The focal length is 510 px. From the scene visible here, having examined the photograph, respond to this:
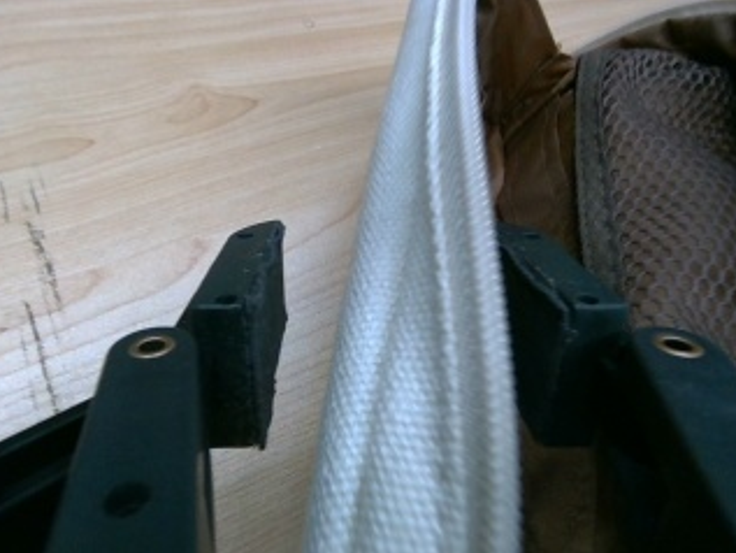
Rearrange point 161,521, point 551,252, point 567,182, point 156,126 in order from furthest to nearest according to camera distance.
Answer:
point 156,126
point 567,182
point 551,252
point 161,521

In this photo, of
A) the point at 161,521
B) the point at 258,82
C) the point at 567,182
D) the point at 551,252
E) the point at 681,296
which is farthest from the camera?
the point at 258,82

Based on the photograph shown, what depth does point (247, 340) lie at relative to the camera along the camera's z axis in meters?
0.08

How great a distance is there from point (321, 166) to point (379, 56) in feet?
0.28

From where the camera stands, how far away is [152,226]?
168 millimetres

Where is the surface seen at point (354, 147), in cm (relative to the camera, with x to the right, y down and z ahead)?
(-0.6, -5.4, 21.1)

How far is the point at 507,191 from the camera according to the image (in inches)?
7.68

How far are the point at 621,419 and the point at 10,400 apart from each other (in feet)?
0.47

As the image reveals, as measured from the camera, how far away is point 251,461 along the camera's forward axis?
0.447ft

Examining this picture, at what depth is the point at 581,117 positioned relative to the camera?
163 mm

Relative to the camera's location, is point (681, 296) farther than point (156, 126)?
No

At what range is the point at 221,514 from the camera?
0.419 feet

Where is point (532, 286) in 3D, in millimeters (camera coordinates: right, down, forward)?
(28, 2, 86)

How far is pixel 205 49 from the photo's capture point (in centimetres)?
22.3

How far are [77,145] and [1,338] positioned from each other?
78mm

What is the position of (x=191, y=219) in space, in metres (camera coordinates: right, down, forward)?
(-0.061, -0.020, 0.173)

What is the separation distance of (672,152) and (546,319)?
0.316ft

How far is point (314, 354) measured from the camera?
157 mm

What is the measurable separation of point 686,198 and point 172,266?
0.497ft

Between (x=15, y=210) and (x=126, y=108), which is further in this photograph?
(x=126, y=108)

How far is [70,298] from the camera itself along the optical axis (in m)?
0.15

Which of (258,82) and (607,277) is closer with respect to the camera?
(607,277)

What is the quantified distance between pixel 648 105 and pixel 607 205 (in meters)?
0.04
